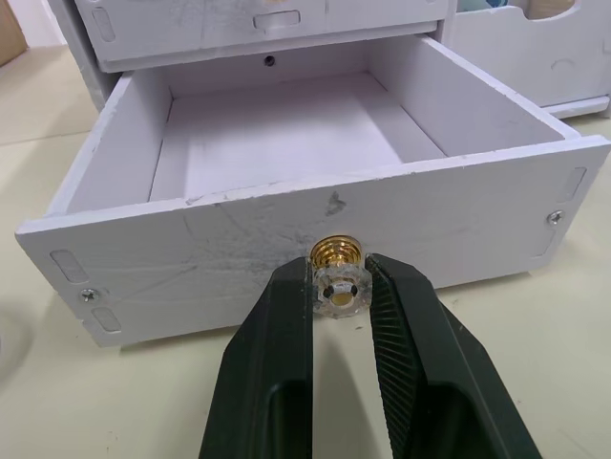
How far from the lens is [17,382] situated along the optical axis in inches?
4.69

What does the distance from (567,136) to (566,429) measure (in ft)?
0.25

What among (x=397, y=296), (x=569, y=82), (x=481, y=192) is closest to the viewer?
(x=397, y=296)

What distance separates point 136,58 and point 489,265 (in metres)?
0.15

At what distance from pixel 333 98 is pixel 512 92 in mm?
119

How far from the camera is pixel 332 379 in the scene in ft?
0.35

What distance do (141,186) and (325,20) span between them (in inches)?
4.03

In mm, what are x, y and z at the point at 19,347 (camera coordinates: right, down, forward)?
(-100, 41, 130)

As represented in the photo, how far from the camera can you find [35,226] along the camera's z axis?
0.279 feet

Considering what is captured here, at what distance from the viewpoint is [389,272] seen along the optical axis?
0.277 ft

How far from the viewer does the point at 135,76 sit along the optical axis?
16.5 cm

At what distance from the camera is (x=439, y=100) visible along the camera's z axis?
6.44 inches

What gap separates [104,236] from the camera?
0.289 ft

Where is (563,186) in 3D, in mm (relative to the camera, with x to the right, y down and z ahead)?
(72, -12, 102)

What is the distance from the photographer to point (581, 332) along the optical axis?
0.11 m

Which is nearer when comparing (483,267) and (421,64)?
(483,267)

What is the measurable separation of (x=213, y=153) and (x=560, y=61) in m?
0.19

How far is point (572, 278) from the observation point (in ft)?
0.41

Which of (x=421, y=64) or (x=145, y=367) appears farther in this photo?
(x=421, y=64)

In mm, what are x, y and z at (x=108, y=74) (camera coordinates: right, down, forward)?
(-83, -67, 158)

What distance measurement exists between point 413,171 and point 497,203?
30 mm

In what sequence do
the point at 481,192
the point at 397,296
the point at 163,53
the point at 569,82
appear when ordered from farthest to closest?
1. the point at 569,82
2. the point at 163,53
3. the point at 481,192
4. the point at 397,296

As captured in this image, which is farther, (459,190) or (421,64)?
(421,64)
